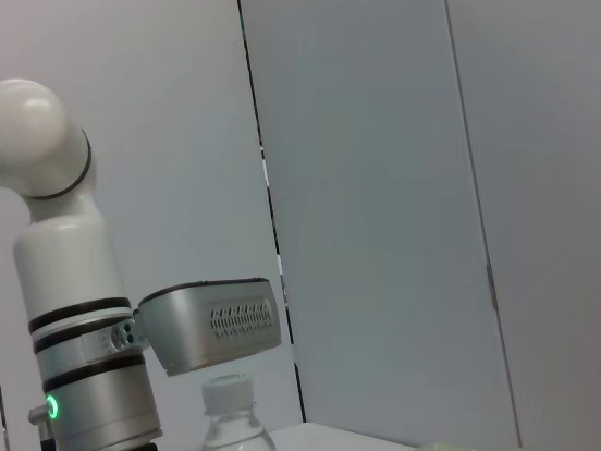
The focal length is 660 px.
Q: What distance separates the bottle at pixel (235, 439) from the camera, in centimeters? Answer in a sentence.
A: The bottle at pixel (235, 439) has a depth from the camera of 36.4 centimeters.
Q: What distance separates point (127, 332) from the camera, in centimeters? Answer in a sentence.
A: Point (127, 332) has a depth from the camera of 37.3 centimeters.
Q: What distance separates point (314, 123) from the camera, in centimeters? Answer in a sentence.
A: Point (314, 123) has a depth from the camera of 89.5 centimeters.
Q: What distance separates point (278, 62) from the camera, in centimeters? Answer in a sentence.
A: Point (278, 62) has a depth from the camera of 95.2 centimeters.
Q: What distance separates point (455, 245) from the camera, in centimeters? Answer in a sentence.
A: Point (455, 245) has a depth from the camera of 70.0 centimeters.
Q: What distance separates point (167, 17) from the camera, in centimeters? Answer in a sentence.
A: Point (167, 17) has a depth from the camera of 96.6 centimeters.
